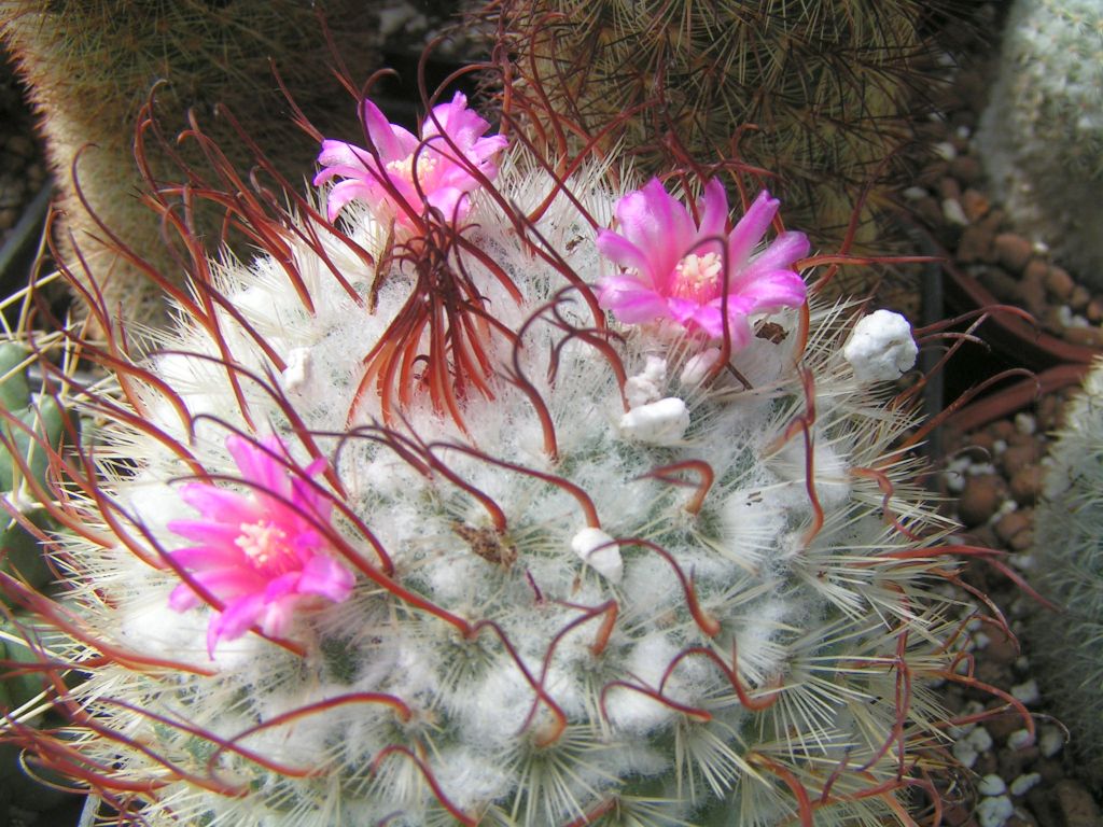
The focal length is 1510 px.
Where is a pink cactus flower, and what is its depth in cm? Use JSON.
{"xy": [257, 546], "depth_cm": 13.7}
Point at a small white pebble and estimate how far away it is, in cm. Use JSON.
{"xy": [880, 348], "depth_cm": 15.7}
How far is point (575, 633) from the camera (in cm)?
14.0
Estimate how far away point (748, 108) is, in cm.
20.2
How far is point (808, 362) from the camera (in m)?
0.166
